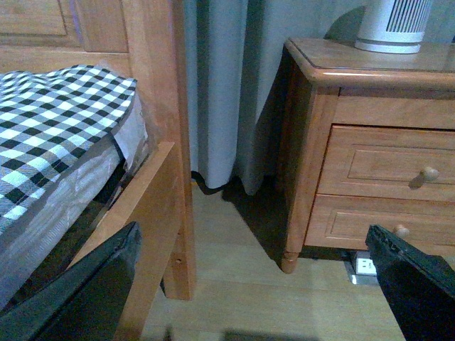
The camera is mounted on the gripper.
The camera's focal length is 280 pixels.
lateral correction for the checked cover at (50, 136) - left
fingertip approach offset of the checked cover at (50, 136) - 14.3 cm
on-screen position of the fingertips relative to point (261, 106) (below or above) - below
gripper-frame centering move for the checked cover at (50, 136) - 15.7 cm to the left, 2.0 cm down
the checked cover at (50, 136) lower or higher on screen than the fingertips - higher
